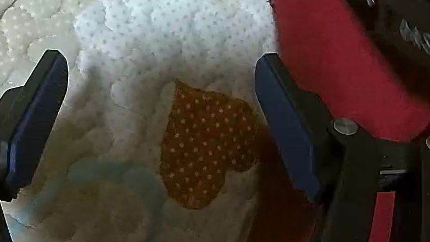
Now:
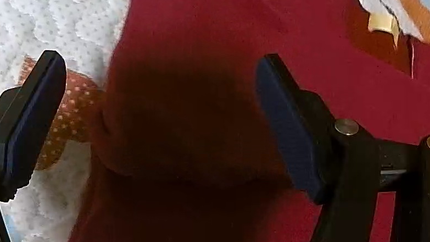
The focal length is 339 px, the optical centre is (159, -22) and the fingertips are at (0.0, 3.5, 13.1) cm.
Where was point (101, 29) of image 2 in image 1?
[252, 48]
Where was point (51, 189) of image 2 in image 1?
[212, 226]
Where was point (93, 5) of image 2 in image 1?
[240, 21]
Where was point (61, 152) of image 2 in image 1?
[221, 185]
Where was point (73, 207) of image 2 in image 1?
out of view
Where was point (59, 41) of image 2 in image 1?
[210, 63]
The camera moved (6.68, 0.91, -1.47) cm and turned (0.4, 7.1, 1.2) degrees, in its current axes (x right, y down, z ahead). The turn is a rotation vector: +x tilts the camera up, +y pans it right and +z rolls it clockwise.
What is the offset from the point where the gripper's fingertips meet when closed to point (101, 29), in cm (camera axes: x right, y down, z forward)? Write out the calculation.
Match in image 1: (252, 48)
Lens distortion: small
Corrected for the turn = (252, 48) rotated by (-0.4, -7.1, -1.2) degrees = (210, 47)
Shift in x = 210 - 101 = 109 px
Pixels from centre = 210 - 159 = 51 px
Depth = (focal length · move right - pixels from centre · move ahead) / shift = (339 · 6.68 - 51 · (-1.47)) / 109 = (2264.52 - (-74.97)) / 109 = 2339.49 / 109 = 21.5 cm
Right of the camera = (x - centre x) · depth / focal length = (101 - 159) · 21.5 / 339 = -3.7 cm
Down from the camera = (y - centre y) · depth / focal length = (29 - (-22)) · 21.5 / 339 = 3.2 cm
Offset = (right, down, depth) - fingertips = (-3.7, 3.2, 21.5) - (0.0, 3.5, 13.1) = (-3.7, -0.3, 8.4) cm
If I closed now, would that point be between the fingertips? no
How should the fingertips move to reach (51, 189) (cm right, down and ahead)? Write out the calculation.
Match in image 1: (212, 226)
Lens distortion: too large to triangulate
Estimated depth ≈ 14.3 cm
Right of the camera ≈ -5.5 cm
Down from the camera ≈ 10.8 cm
Offset = (right, down, depth) - fingertips = (-5.5, 10.8, 14.3) - (0.0, 3.5, 13.1) = (-5.5, 7.3, 1.2) cm
If I closed now, would that point be between the fingertips? no
